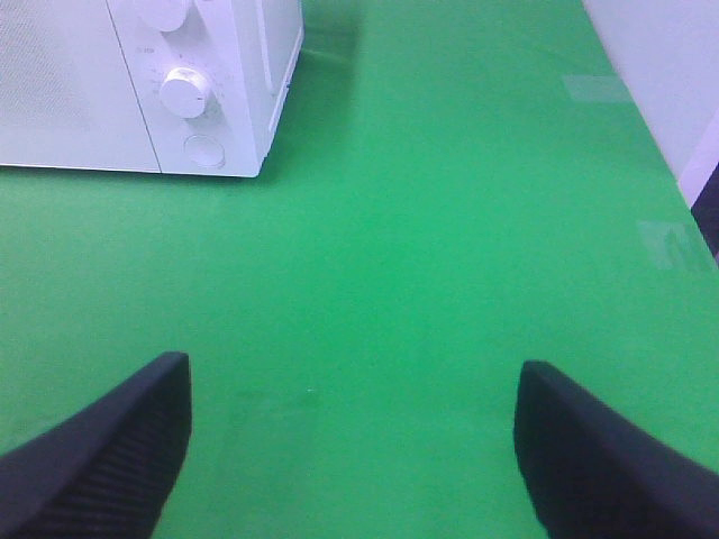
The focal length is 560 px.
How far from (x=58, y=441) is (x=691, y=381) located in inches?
16.63

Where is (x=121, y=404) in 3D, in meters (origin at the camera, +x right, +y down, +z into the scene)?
(-0.038, 0.025, 0.091)

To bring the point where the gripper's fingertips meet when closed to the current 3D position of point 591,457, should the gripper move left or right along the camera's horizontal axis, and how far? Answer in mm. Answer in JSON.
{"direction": "right", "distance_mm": 37}

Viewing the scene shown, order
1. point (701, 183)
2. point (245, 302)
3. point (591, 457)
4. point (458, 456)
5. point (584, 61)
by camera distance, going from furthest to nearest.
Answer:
point (584, 61) > point (701, 183) > point (245, 302) > point (458, 456) > point (591, 457)

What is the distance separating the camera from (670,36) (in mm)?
578

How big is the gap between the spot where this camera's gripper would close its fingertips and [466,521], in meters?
0.254

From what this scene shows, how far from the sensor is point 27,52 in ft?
1.448

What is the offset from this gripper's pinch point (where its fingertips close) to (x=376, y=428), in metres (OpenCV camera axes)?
(0.011, 0.086, 0.249)

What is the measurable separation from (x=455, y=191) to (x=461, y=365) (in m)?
0.187

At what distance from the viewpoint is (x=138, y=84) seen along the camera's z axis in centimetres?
45.4

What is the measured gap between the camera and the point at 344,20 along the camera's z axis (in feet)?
2.479

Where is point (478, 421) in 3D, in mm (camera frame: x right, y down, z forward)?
(78, 114, 373)

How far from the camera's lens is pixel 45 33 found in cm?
42.9

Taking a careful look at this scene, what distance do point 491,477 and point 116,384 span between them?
257 millimetres

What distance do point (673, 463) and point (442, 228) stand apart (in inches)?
16.39

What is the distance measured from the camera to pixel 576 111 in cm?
61.6

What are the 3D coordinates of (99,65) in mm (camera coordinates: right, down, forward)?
(-205, -144, 445)

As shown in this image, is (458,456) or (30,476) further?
(458,456)

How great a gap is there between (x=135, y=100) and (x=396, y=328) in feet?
0.926

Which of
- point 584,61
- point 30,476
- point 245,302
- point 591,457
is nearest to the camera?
point 30,476

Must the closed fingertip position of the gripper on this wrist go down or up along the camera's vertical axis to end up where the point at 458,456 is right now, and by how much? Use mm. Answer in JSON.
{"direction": "down", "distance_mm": 100}

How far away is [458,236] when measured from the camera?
0.487m

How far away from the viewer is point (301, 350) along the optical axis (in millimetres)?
409

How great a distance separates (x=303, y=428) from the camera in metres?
0.369

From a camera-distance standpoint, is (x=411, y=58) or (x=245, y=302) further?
(x=411, y=58)

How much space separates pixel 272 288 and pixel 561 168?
305 millimetres

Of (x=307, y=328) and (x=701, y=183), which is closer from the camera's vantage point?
(x=307, y=328)
